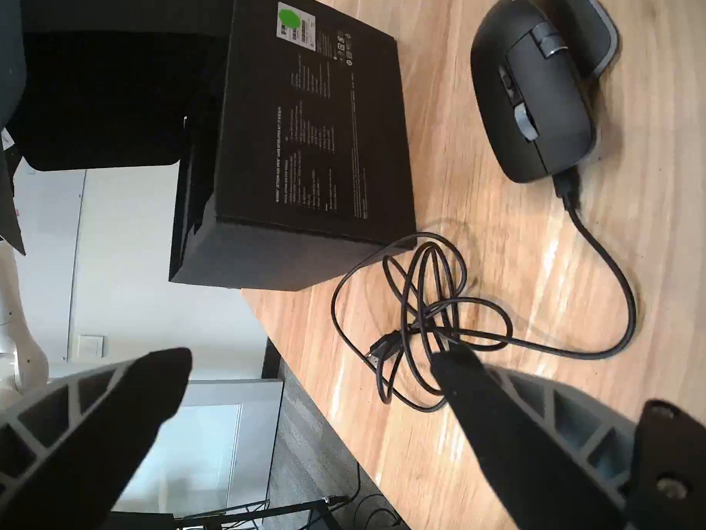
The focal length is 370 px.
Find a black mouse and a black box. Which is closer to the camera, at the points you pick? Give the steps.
Black mouse: pixel (543, 41), depth ≈ 15.6 cm
Black box: pixel (305, 189), depth ≈ 24.8 cm
Depths: 15.6 < 24.8
Closer: black mouse
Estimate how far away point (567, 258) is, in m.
0.179
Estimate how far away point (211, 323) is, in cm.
217.6
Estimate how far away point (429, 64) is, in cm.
29.0
